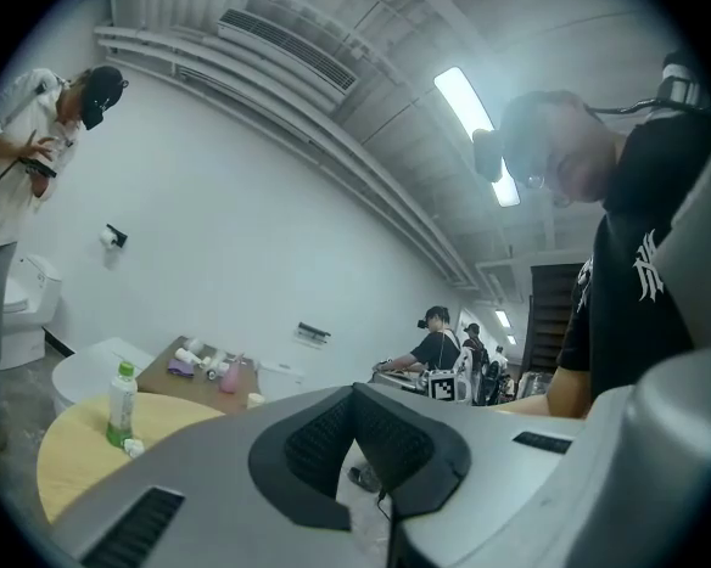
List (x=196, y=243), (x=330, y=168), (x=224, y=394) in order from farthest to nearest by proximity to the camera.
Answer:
1. (x=330, y=168)
2. (x=196, y=243)
3. (x=224, y=394)

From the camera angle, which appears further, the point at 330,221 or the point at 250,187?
the point at 330,221

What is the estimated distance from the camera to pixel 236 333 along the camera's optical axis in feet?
4.009

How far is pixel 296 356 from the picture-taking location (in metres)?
1.495

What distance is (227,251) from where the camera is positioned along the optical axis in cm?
118.6

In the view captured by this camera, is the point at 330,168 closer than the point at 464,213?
Yes

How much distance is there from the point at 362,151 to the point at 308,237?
2.886ft

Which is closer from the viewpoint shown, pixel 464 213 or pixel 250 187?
pixel 250 187

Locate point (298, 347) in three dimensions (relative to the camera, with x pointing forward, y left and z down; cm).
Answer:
(151.1, 49.4, 55.1)

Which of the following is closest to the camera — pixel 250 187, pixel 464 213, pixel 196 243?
pixel 196 243

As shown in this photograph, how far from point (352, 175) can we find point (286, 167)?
699 mm

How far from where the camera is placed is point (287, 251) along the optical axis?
4.785ft

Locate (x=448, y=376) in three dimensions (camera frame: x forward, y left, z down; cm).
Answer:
(34.2, -19.9, 19.6)

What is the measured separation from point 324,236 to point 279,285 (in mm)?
601

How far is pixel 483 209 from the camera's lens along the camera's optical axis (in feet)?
5.891

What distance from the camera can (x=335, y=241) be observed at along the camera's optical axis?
171.8 centimetres

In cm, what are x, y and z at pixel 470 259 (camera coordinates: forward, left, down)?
(272.1, -187.4, -41.0)

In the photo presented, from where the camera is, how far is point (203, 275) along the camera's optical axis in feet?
3.585

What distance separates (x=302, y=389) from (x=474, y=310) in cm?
347.6

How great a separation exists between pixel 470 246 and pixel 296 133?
2597 mm

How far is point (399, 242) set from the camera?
2246mm

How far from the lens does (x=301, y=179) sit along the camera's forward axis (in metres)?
1.505

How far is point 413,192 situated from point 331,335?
181.0cm
